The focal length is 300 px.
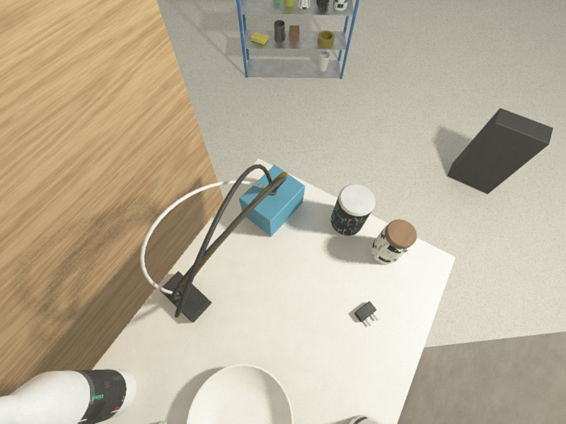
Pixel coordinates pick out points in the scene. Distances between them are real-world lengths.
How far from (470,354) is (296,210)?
800 millimetres

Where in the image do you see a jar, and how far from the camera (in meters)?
(393, 242), 0.562 meters

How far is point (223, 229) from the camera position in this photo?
68.8cm

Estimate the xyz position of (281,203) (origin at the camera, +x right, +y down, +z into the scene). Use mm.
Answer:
(-2, -18, 628)

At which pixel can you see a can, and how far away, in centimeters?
(352, 209), 59.0 centimeters

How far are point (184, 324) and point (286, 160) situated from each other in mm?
1364

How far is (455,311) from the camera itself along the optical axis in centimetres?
143.9

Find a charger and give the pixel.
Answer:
[366, 312]

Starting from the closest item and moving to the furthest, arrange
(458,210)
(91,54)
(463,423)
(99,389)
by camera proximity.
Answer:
(99,389) < (91,54) < (463,423) < (458,210)

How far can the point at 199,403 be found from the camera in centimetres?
51.4

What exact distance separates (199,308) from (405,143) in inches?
67.90

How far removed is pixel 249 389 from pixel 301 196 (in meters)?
0.39

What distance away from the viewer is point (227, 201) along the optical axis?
17.64 inches

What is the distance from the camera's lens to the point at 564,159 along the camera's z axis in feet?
6.08

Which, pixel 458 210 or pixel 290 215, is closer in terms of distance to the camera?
pixel 290 215

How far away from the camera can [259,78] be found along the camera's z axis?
214.6 cm

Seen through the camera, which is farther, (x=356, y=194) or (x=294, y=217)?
(x=294, y=217)

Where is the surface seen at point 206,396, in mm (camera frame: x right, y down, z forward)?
(-132, 321, 523)

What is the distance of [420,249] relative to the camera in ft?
2.20

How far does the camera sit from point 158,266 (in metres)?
1.00
